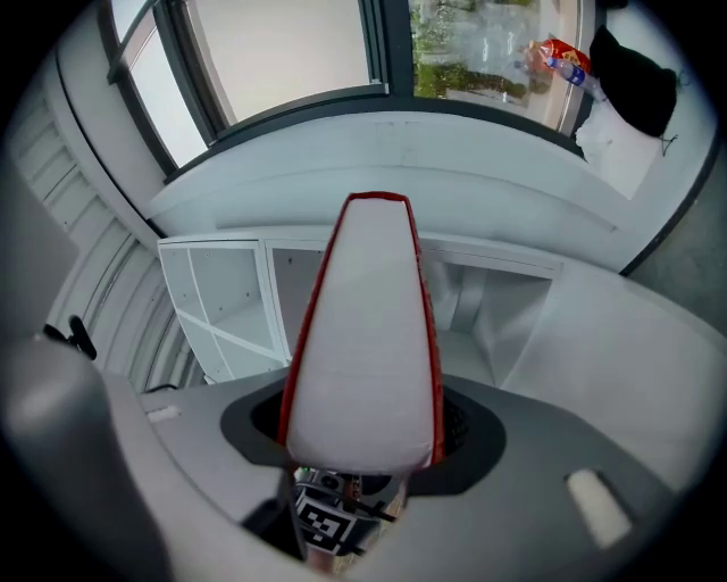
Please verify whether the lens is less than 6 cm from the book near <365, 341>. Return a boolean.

False

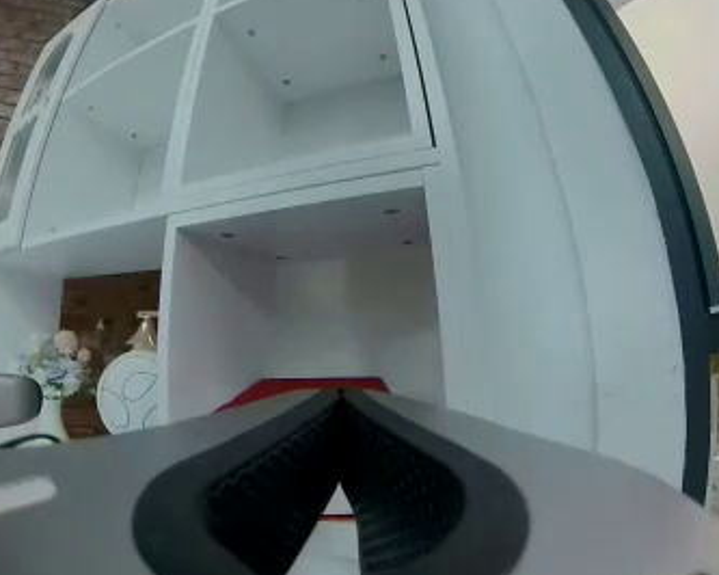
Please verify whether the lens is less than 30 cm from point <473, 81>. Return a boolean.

False

